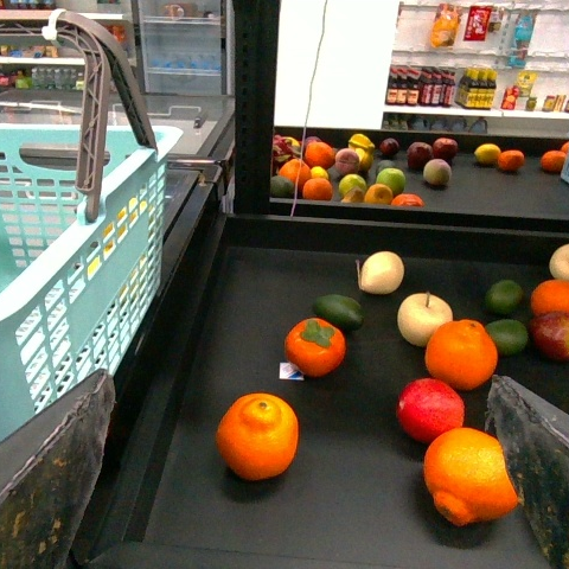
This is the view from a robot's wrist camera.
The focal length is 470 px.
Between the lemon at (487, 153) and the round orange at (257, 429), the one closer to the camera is the round orange.
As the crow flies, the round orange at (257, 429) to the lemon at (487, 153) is one hundred forty-eight centimetres.
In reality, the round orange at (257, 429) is nine centimetres wide.
